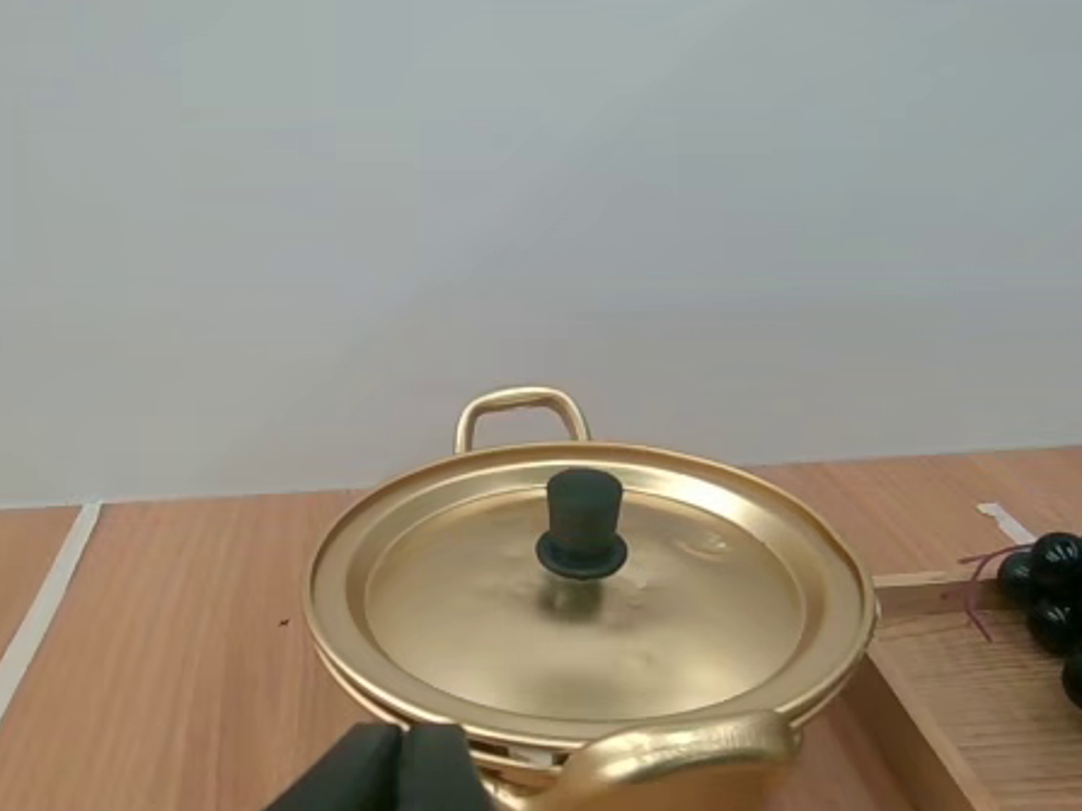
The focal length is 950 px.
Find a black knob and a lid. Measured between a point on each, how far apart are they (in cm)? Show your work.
Black knob: at (584, 550), depth: about 27.8 cm
Lid: at (509, 594), depth: about 27.3 cm
Offset across the image: about 2.5 cm
Depth offset = 27.8 - 27.3 = 0.5 cm
Distance = sqrt(offset across the image^2 + depth offset^2) = sqrt(2.5^2 + 0.5^2) = 2.5 cm
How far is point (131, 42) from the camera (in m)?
0.375
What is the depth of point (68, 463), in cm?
46.7
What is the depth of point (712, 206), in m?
0.436
